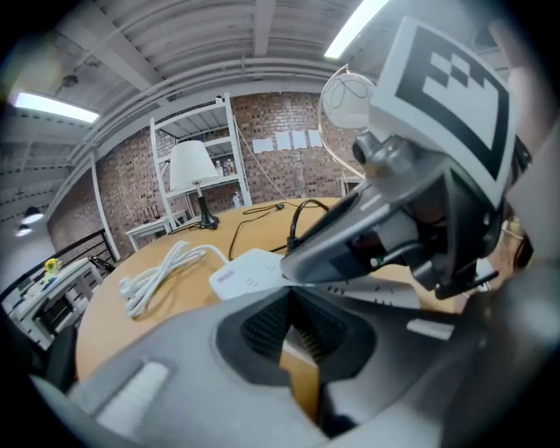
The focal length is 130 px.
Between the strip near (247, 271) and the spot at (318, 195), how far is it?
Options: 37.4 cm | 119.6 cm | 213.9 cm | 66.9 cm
213.9 cm
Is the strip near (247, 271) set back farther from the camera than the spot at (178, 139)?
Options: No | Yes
No
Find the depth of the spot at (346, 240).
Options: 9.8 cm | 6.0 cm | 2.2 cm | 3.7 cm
6.0 cm
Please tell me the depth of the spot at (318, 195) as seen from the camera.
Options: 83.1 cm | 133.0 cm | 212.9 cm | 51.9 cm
212.9 cm
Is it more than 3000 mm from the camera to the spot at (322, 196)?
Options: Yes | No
No
